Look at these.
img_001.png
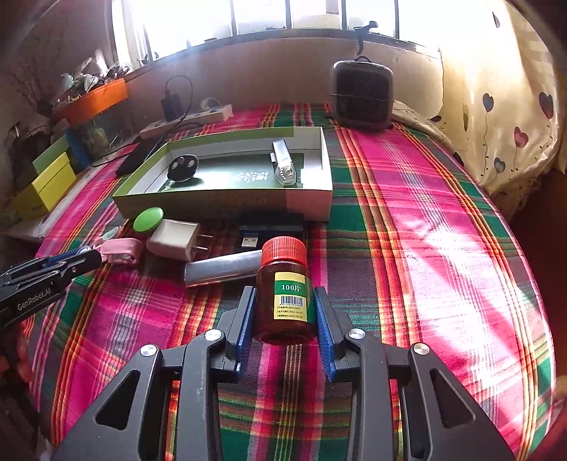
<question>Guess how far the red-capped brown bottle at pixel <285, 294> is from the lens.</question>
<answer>~9.9 centimeters.</answer>
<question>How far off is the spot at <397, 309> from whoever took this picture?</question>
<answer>~13.1 centimeters.</answer>
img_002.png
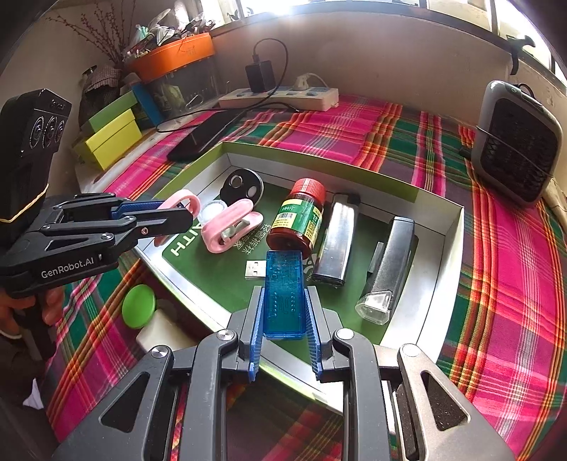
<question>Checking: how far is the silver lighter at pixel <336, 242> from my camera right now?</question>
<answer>~14.6 centimeters.</answer>
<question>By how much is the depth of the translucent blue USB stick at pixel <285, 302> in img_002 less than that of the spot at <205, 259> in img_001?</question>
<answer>5.9 centimeters.</answer>
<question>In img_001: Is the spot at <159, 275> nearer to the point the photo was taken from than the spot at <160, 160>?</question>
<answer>Yes.</answer>
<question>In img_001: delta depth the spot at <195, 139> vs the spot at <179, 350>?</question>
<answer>~21.5 centimeters.</answer>
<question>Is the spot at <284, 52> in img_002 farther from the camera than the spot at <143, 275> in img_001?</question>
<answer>Yes.</answer>
